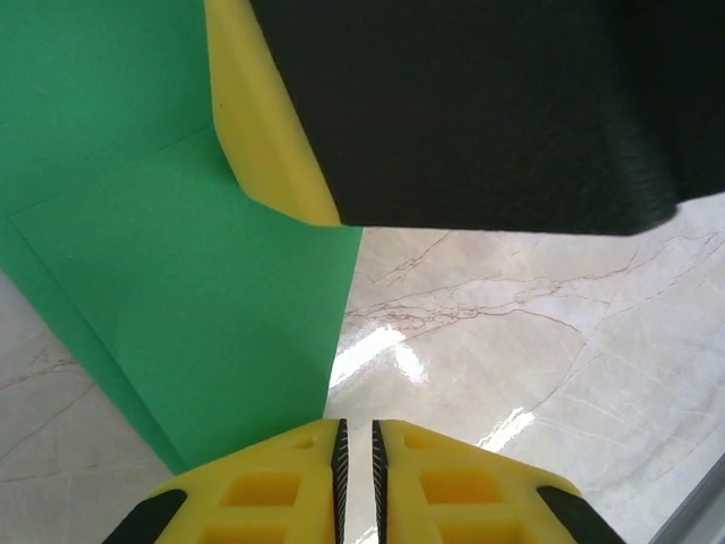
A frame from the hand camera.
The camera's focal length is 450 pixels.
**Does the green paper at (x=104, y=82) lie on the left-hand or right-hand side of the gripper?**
Pretty sure it's left.

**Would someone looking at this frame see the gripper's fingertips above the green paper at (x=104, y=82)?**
No.

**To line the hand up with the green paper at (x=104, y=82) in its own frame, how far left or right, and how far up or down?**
Go 4.5 cm to the left and 6.9 cm up.

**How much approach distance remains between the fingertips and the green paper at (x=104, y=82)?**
1.7 cm.

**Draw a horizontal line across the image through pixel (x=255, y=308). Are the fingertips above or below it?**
In the image, the fingertips are below pixel (x=255, y=308).

